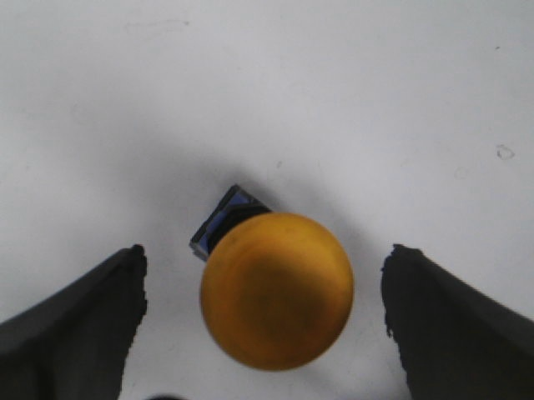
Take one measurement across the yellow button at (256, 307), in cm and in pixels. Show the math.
Physical size ≈ 3.8 cm
Edges: (234, 359), (298, 215)
Size in pixels = √((298 − 234)² + (359 − 215)²) = 158 px
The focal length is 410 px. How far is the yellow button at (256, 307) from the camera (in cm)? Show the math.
Distance from the camera = focal length × physical size / size in pixels = 410 × 3.8 / 158 = 9.9 cm
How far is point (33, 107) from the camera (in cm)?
16.0
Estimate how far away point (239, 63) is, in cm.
17.1
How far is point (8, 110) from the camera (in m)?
0.159
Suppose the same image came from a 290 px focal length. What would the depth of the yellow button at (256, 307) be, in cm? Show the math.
Distance from the camera = focal length × physical size / size in pixels = 290 × 3.8 / 158 = 7.0 cm
